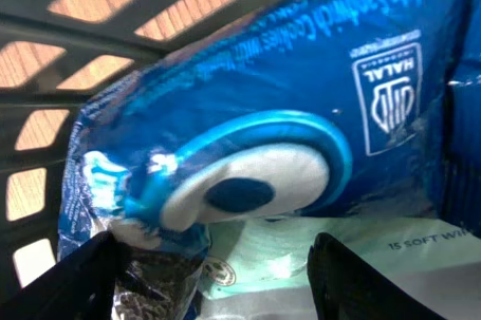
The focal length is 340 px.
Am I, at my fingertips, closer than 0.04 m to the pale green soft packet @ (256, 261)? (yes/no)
yes
